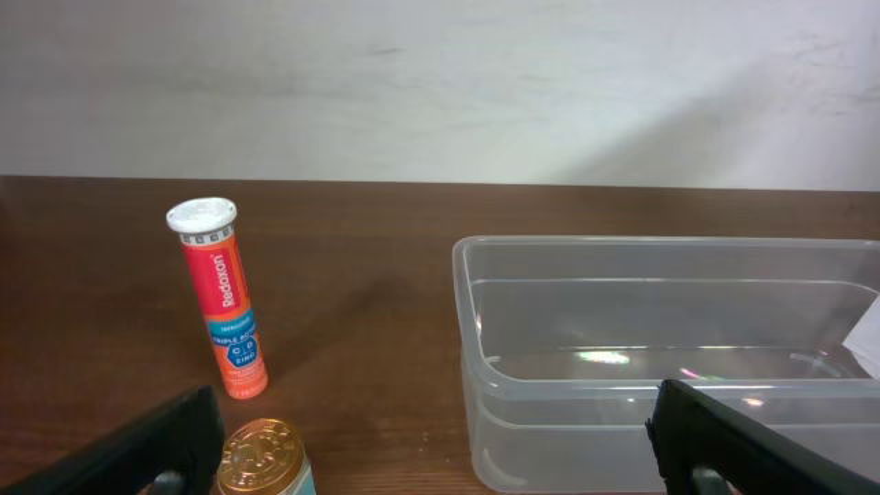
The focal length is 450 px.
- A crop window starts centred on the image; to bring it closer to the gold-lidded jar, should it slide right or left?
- left
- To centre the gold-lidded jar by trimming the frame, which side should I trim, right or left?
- right
